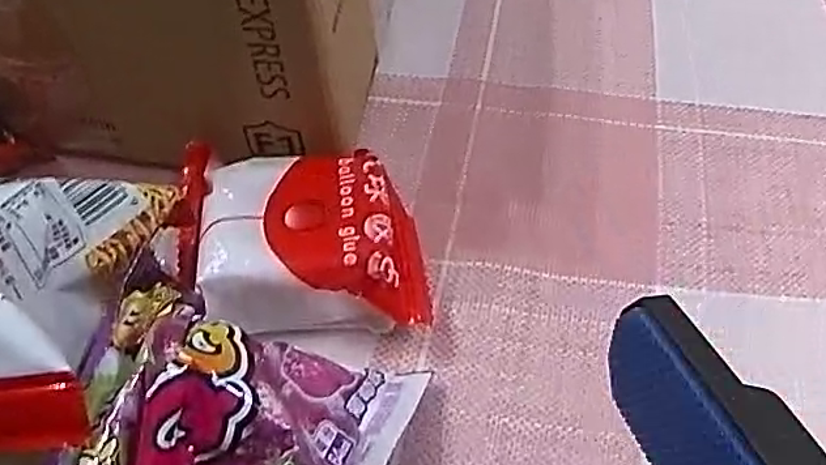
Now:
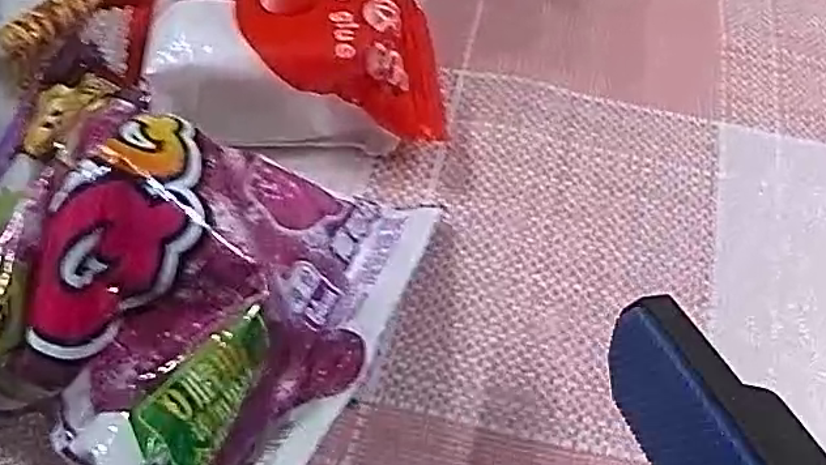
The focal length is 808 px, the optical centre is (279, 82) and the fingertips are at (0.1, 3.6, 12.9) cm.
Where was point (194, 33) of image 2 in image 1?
[233, 248]
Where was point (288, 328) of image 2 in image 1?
out of view
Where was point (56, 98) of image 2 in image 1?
[133, 302]
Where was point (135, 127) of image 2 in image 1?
[200, 334]
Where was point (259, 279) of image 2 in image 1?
[292, 439]
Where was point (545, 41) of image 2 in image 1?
[512, 231]
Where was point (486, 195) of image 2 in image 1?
[465, 359]
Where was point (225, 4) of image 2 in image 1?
[256, 223]
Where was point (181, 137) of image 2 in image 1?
[233, 341]
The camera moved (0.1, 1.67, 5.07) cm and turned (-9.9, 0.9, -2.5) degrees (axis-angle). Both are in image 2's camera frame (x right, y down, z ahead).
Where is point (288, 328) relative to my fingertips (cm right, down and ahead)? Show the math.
Same point in image 1: out of view, so can't triangulate
Estimated depth: about 11.3 cm
Right of the camera: about 0.1 cm
Down from the camera: about 3.6 cm
From the fingertips = (right, down, depth) - fingertips = (0.1, 3.6, 11.3) - (0.1, 3.6, 12.9) = (0.0, 0.0, -1.6) cm
Between the fingers? yes
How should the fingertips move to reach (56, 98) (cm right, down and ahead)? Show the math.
Same point in image 1: (133, 302)
Lens distortion: small
Corrected for the turn = (133, 302) rotated by (9.9, -0.9, 2.5) degrees = (118, 151)
Disparity in x = 118 - 56 = 62 px
Pixels from centre = 118 - 279 = -161 px
Depth = (focal length * move right - pixels from centre * move ahead) / disparity = (808 * 0.1 - (-161) * 5.07) / 62 = (80.8 - (-816.27)) / 62 = 897.07 / 62 = 14.5 cm
Right of the camera = (x - centre x) * depth / focal length = (56 - 279) * 14.5 / 808 = -4.0 cm
Down from the camera = (y - centre y) * depth / focal length = (98 - 82) * 14.5 / 808 = 0.3 cm
From the fingertips = (right, down, depth) - fingertips = (-4.0, 0.3, 14.5) - (0.1, 3.6, 12.9) = (-4.1, -3.3, 1.6) cm
Between the fingers? no
